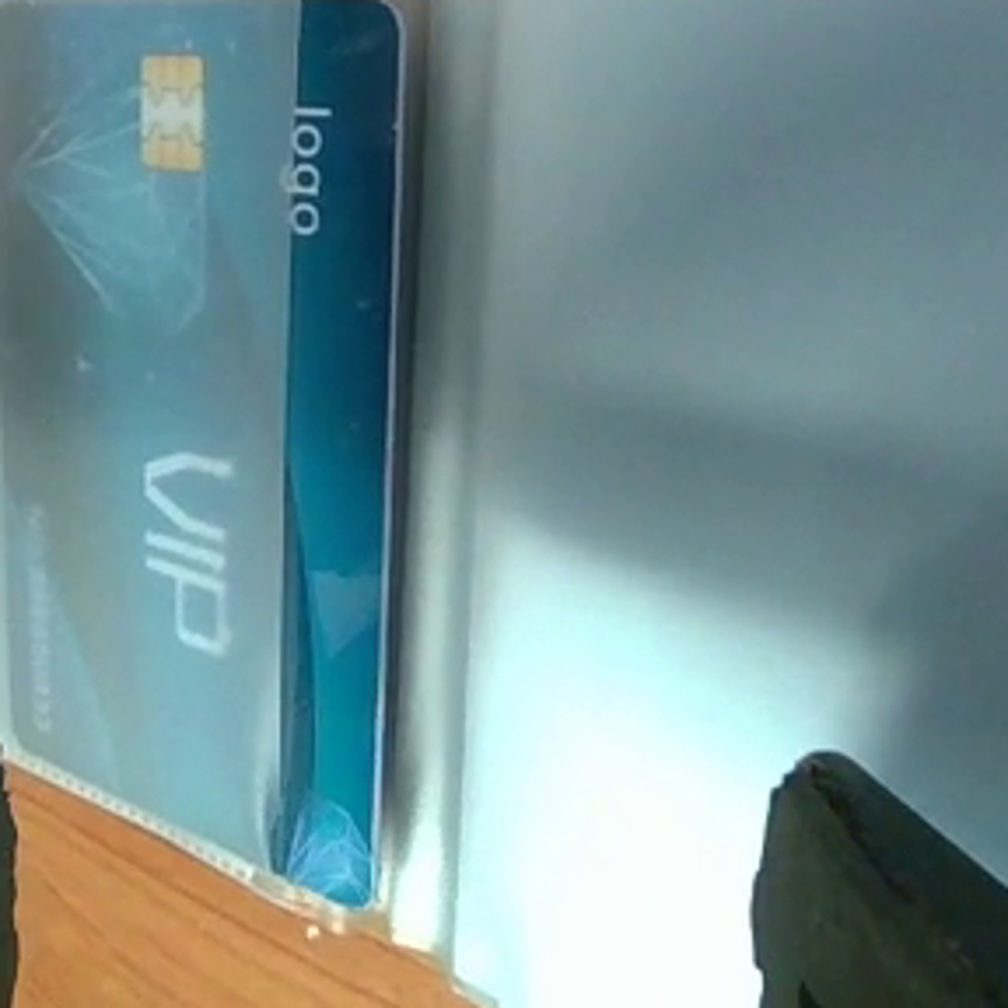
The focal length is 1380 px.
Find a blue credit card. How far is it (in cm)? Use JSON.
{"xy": [197, 208], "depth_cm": 13.1}
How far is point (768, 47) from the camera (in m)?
0.10
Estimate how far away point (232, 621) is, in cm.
13.5
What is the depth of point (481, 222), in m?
0.12
